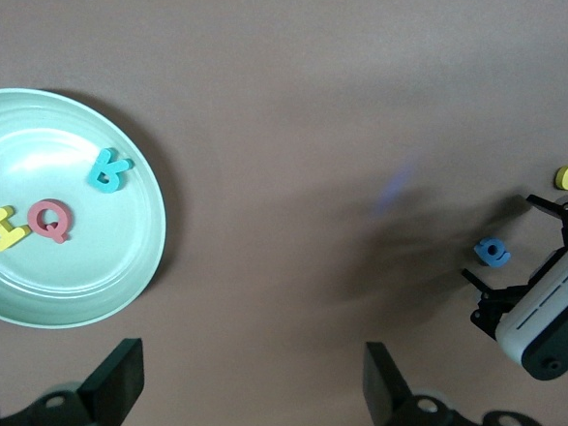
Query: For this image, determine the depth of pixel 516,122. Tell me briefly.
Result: Seen from the camera, pixel 516,122 lies at a depth of 34.4 cm.
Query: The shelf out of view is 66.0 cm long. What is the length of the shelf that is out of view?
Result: 66.0 cm
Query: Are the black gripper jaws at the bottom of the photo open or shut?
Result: The jaws at the bottom are open, with a wide gap between them.
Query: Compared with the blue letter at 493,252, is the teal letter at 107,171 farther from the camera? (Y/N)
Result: N.
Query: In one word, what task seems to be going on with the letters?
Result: Sorting
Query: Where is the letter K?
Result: The letter K is on the round plate.
